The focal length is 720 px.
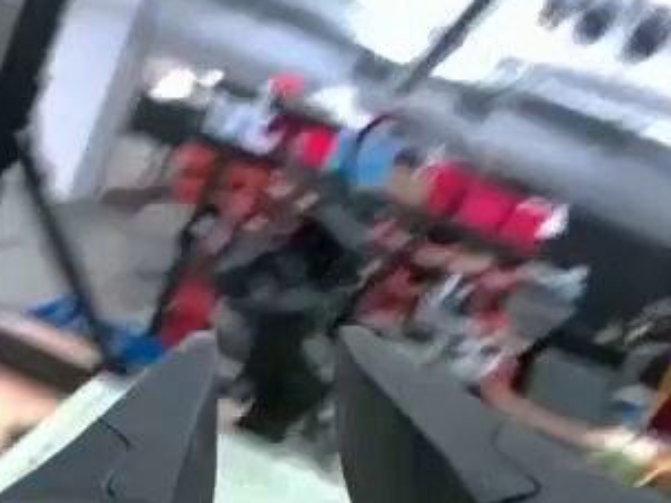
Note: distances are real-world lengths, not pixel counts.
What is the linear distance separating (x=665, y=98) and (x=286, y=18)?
2.08 metres

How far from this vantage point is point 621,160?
417.7 cm

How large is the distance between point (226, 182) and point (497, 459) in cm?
281.6

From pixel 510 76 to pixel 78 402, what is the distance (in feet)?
13.32

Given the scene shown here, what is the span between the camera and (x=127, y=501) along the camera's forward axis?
0.184 ft

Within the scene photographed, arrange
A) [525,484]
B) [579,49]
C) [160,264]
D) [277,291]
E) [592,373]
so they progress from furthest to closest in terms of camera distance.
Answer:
[579,49]
[160,264]
[592,373]
[277,291]
[525,484]

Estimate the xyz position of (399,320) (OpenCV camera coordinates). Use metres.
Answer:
(0.195, 0.222, 2.427)

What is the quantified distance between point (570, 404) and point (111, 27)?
3.24 metres

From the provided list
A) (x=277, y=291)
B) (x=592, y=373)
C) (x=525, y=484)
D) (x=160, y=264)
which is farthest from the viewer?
(x=160, y=264)

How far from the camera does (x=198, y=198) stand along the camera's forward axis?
9.266ft

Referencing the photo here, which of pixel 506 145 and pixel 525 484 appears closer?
pixel 525 484

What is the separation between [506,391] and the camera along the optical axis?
2.44 meters

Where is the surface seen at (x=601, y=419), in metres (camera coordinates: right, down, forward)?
(0.795, 0.515, 2.399)

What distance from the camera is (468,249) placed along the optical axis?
2411 mm

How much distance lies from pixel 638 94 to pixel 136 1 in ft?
9.37

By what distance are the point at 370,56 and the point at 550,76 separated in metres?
0.97

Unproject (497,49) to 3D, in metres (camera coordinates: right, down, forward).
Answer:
(0.849, -1.094, 4.077)

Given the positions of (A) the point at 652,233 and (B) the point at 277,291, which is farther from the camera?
(A) the point at 652,233

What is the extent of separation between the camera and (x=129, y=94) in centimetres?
414.3

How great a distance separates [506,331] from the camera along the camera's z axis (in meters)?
2.49

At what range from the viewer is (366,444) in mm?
91

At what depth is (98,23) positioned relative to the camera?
4.13 meters

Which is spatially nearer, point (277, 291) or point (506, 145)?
point (277, 291)
